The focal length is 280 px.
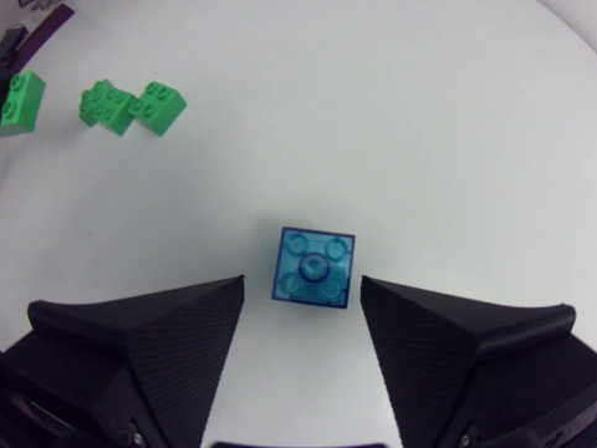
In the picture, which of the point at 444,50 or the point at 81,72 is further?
the point at 81,72

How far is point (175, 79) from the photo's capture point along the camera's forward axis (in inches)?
7.90

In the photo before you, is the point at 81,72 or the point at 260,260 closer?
the point at 260,260

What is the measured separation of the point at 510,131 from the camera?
0.17m

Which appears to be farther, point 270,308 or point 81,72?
point 81,72

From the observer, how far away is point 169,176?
17.6 centimetres

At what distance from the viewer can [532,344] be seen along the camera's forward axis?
0.120 ft

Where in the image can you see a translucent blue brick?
[315,266]

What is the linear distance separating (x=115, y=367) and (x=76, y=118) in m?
0.28

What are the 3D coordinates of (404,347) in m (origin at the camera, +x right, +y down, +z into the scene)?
(0.031, 0.036, 0.073)

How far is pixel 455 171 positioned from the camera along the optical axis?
16.1 cm

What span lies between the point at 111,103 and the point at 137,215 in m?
0.10

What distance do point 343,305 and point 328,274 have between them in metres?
0.01

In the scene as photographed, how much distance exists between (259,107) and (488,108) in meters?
0.18

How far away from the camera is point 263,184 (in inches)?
6.64

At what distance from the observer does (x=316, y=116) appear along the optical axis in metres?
0.18

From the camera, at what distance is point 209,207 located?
0.17 metres

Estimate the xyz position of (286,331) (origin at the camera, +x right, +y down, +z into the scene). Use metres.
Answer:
(-0.007, 0.059, 0.147)
